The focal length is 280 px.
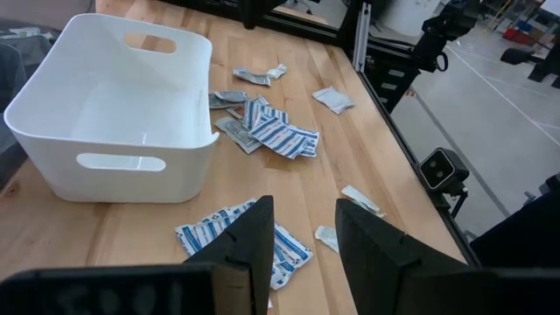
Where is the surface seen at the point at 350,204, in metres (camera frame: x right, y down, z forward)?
(0.024, 0.016, 0.100)

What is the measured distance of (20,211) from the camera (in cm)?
22.0

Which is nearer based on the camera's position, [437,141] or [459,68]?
[437,141]

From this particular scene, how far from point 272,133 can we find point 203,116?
95mm

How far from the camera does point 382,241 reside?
71mm

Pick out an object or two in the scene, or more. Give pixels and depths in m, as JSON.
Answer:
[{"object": "striped packet", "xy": [285, 253], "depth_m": 0.257}]

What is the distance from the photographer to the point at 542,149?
2.54 m

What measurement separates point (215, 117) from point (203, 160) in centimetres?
14.9

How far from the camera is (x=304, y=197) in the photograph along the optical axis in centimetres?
31.7

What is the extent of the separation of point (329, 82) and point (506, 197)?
197.0cm

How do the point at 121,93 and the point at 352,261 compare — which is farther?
the point at 121,93

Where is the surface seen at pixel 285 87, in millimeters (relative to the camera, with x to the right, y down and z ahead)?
(6, -120, 470)

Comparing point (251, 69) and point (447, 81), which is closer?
point (251, 69)

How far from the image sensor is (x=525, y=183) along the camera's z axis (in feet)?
6.71

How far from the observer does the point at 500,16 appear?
3.74 meters

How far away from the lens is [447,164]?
14.26 inches

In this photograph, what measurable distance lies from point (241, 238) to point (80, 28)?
327 mm

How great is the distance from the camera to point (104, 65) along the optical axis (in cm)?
32.6
